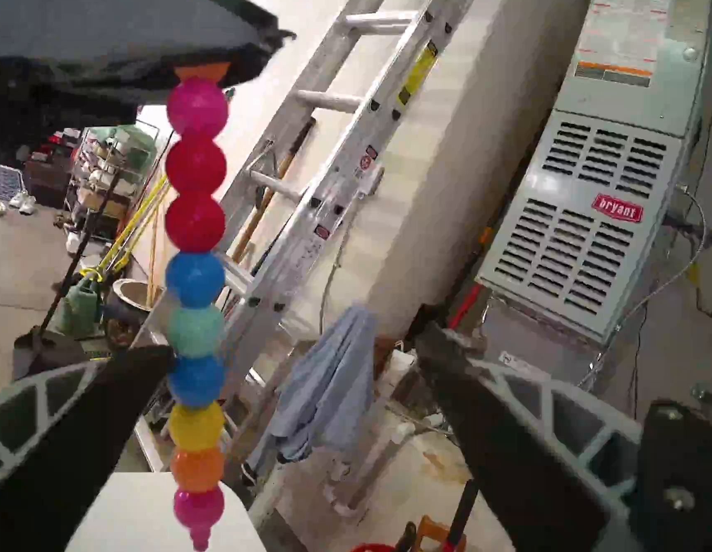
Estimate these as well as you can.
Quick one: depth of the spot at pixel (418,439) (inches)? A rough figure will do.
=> Approx. 45in
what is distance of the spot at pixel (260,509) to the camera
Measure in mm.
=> Approx. 1096mm
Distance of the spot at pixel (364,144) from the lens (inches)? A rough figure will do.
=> Approx. 42in
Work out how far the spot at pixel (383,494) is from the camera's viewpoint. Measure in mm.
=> Approx. 1168mm
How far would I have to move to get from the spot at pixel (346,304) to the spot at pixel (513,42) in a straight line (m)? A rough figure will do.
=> Approx. 1.06m
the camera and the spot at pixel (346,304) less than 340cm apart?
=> Yes
